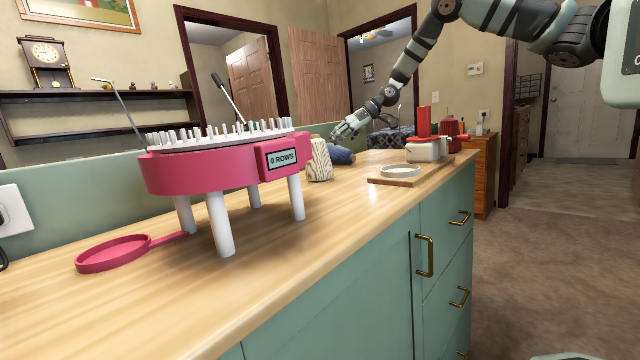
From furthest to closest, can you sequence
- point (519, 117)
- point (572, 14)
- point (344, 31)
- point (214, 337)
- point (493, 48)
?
point (344, 31) > point (519, 117) > point (493, 48) > point (572, 14) > point (214, 337)

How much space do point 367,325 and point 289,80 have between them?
2.89 metres

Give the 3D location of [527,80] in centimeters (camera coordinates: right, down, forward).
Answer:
(327.3, -156.9, 399.0)

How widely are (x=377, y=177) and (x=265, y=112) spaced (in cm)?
273.5

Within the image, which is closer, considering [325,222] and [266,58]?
[325,222]

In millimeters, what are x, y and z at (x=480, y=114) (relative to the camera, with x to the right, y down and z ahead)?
(1549, -632, 2441)

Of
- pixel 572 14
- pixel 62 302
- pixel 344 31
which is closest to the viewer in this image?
pixel 62 302

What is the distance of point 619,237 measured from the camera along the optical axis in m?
1.82

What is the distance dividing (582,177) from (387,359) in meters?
4.03

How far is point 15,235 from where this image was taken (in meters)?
0.43

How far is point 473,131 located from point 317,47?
1.90m

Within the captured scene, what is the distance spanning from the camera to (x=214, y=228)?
34.2 centimetres

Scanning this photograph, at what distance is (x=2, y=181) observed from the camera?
0.42m

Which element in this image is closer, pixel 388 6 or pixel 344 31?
pixel 388 6

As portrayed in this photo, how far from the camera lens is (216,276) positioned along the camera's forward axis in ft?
1.02

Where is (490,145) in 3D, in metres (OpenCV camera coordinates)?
(1.488, -0.301, 2.208)

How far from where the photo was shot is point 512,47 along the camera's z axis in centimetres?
215.9

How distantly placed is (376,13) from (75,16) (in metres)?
2.68

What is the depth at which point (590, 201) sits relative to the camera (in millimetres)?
2430

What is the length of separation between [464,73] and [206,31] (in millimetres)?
4121

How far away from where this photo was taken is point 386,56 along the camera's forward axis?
6.61 meters

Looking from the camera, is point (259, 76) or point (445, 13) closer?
point (445, 13)

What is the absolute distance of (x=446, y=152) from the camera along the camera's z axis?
0.69 m
